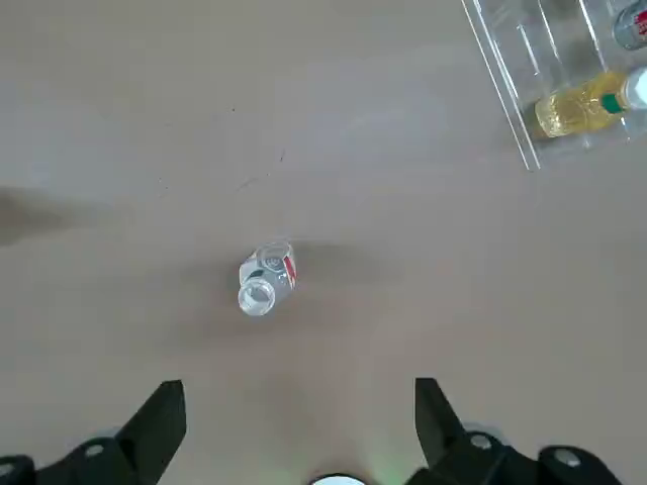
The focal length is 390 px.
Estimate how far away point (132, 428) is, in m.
0.107
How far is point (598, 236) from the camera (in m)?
0.610
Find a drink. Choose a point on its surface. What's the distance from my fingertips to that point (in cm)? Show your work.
Where the fingertips would meet: pixel (303, 381), depth: about 15.6 cm
Drink: pixel (268, 273), depth: about 47.6 cm
Ahead = object depth - fingertip depth = 47.6 - 15.6 = 32.0 cm
Right of the fingertips: about -6.0 cm
Down from the fingertips: about -1.9 cm
Straight-line distance = sqrt(ahead^2 + right^2 + down^2) = sqrt(32.0^2 + (-6.0)^2 + (-1.9)^2) = 32.6 cm
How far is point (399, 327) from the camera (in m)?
0.641
